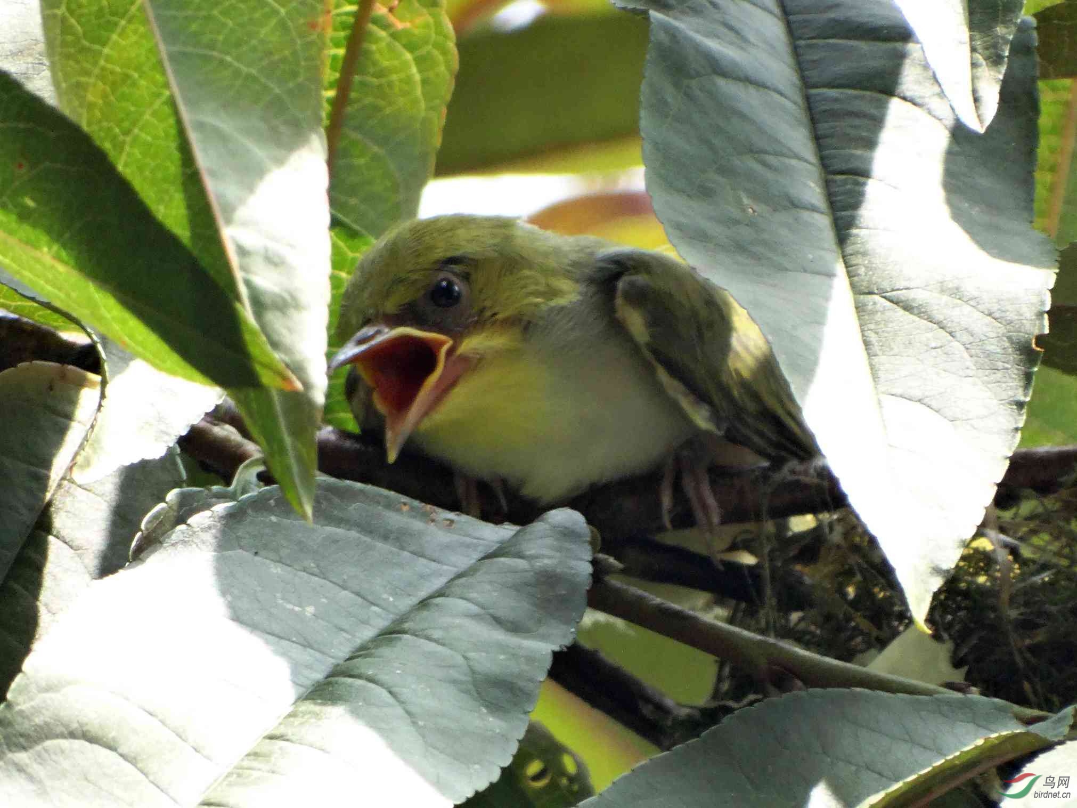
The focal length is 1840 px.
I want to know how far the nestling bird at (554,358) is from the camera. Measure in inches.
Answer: Depth: 8.8 in.
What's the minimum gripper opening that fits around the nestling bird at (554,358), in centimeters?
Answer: Something like 3.1 cm.
